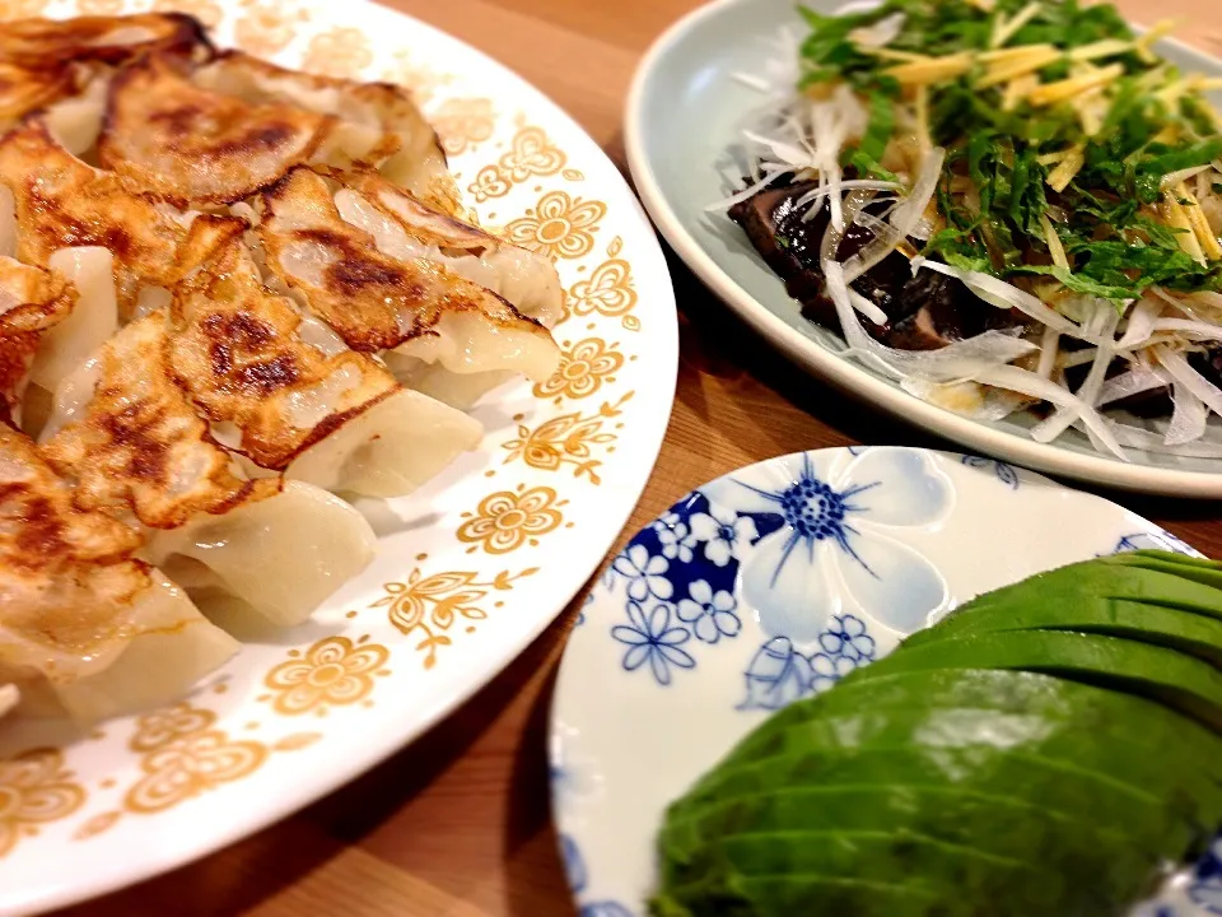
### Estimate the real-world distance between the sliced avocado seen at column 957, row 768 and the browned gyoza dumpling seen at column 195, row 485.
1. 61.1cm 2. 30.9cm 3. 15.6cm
3. 15.6cm

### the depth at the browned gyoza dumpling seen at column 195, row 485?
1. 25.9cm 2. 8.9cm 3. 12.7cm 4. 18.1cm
1. 25.9cm

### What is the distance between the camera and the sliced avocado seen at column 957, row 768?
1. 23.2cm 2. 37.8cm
1. 23.2cm

